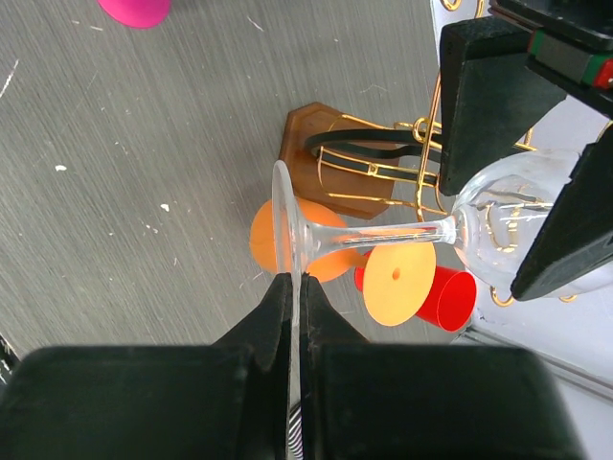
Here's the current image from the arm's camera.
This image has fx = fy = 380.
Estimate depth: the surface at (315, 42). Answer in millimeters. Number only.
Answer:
494
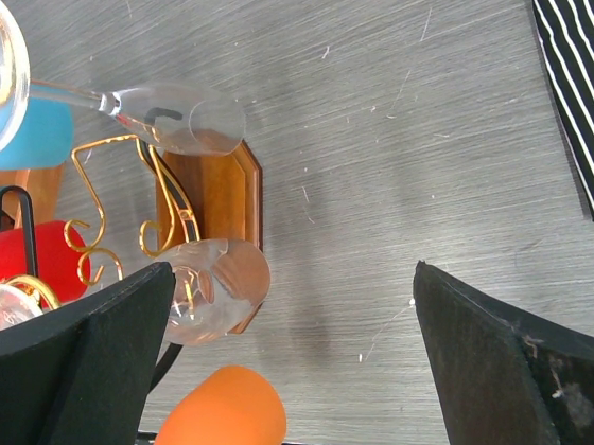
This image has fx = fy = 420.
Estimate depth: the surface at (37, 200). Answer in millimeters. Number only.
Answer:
551
